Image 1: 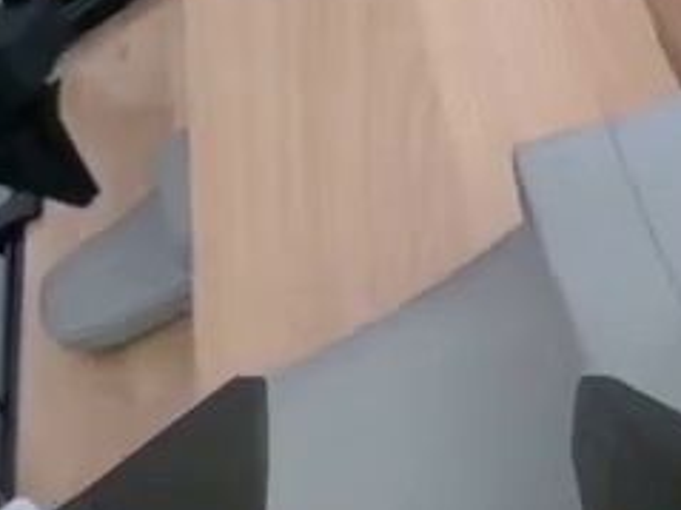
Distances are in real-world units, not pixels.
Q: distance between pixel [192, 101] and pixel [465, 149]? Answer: 15.4 centimetres or so.
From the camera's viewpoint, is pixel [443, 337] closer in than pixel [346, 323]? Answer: yes
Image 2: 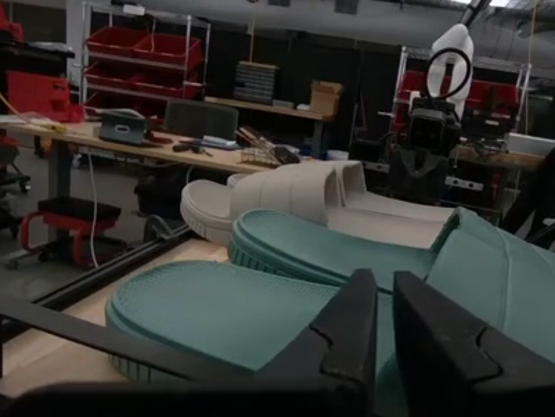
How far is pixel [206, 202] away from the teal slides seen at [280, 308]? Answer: Somewhere around 18.7 centimetres.
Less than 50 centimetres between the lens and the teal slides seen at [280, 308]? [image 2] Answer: yes
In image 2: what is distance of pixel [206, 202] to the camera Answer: 36.3 centimetres from the camera.
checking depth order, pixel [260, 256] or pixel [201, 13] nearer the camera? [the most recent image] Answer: Closer: pixel [260, 256]
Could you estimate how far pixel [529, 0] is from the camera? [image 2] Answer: Somewhere near 451.5 centimetres.
